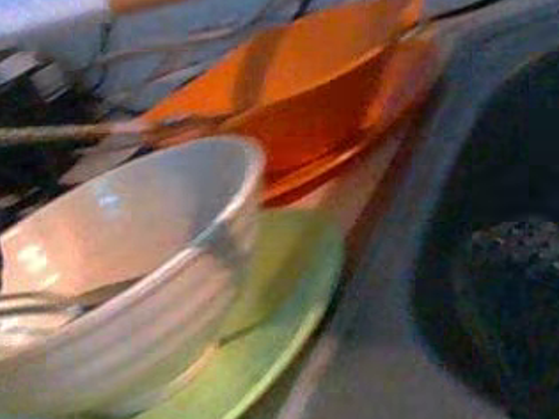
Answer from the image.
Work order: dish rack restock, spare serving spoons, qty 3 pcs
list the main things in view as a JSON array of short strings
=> ["white bowl", "green plate", "orange dish", "utensil in the bowl", "dark basin-like area", "grey surface"]
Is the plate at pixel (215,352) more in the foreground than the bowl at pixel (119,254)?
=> yes
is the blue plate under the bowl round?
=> The plate under the bowl is green, not blue, and its visible edge is curved.
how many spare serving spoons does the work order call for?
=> 3 pcs
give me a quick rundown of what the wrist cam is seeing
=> Dishes are crowded together on a surface, with a pale bowl in front, a green plate under it and an orange dish behind. A dark, rounded basin-like area with a grey rim is on the right. The image is blurry and tilted.
